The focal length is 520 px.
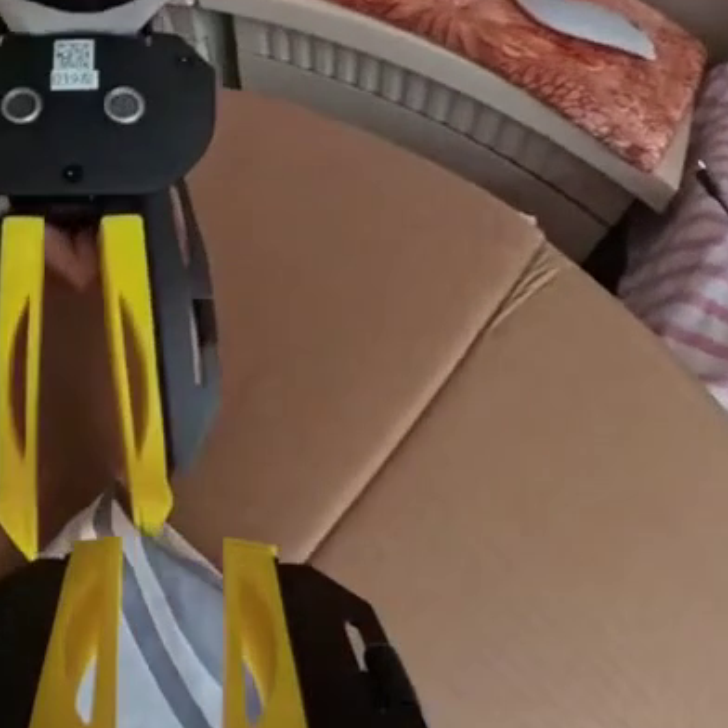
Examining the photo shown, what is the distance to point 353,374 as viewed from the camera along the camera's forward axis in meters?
0.360

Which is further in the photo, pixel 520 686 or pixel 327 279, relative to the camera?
pixel 327 279

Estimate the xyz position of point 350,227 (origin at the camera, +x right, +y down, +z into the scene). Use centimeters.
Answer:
(-0.7, -10.7, 42.2)

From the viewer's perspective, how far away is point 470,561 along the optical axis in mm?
318

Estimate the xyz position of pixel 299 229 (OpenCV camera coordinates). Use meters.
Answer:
(-0.045, -0.106, 0.415)

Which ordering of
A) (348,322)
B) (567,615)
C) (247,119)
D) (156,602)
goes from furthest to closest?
(247,119) → (348,322) → (567,615) → (156,602)

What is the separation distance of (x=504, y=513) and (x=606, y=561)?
0.086m

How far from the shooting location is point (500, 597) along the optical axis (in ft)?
1.024

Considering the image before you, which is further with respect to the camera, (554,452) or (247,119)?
(247,119)

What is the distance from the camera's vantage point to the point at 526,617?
1.019ft

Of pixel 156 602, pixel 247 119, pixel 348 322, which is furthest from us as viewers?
pixel 247 119

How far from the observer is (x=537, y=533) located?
13.25 inches

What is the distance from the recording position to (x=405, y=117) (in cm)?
87.7

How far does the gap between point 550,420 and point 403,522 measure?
0.444 ft

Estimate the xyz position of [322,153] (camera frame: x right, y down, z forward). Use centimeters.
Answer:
(-2.6, -18.5, 46.0)

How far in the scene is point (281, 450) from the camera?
326 mm

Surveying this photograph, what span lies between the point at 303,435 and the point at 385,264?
0.152 metres

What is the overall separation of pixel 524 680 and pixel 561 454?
15.3cm

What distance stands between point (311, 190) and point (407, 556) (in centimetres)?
29.5

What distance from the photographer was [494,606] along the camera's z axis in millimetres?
309

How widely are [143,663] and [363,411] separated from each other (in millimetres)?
213

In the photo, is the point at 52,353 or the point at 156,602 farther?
the point at 52,353

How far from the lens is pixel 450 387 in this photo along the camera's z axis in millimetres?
369
